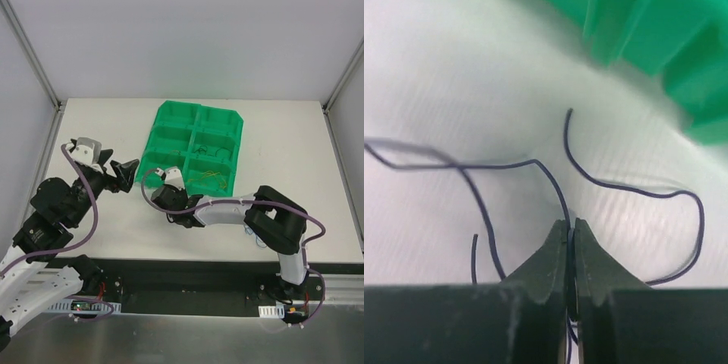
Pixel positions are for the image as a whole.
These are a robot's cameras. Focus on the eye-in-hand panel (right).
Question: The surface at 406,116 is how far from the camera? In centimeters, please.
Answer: 15.4 cm

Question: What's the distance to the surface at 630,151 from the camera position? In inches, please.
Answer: 6.1 in

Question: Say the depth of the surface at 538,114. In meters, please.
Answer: 0.154 m

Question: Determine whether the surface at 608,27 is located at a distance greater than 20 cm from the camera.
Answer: No

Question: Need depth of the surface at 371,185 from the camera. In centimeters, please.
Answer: 15.5 cm

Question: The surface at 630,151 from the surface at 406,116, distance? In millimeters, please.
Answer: 108 mm

